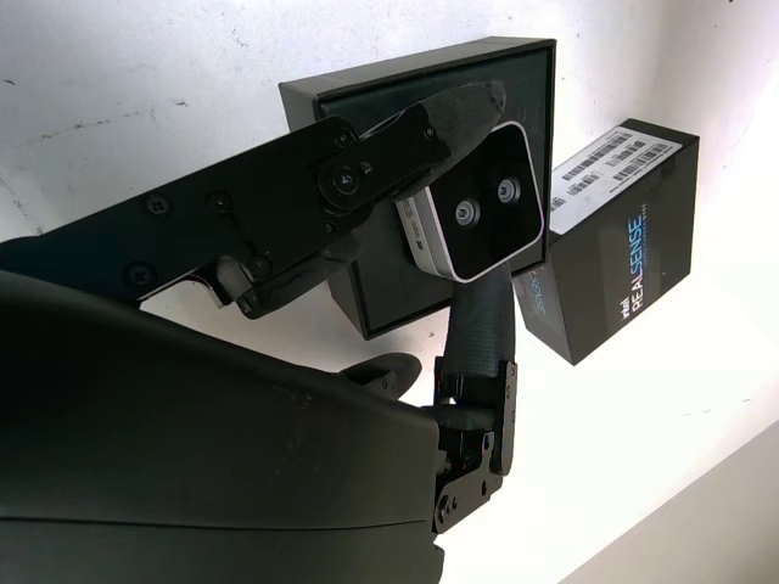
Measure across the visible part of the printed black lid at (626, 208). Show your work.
Physical span: about 12.6 cm
Edge pixels: (571, 362), (656, 125)
Span in the image = sqrt((656 - 571)^2 + (362 - 125)^2) = 252 px
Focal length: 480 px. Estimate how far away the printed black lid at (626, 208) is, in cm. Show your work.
Depth = focal length * physical span / span in the image = 480 * 12.6 / 252 = 24.0 cm
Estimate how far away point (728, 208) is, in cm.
34.1
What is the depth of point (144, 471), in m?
0.053
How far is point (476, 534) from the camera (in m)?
0.394
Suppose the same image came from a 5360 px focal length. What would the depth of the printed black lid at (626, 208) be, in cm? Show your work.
Depth = focal length * physical span / span in the image = 5360 * 12.6 / 252 = 268.0 cm
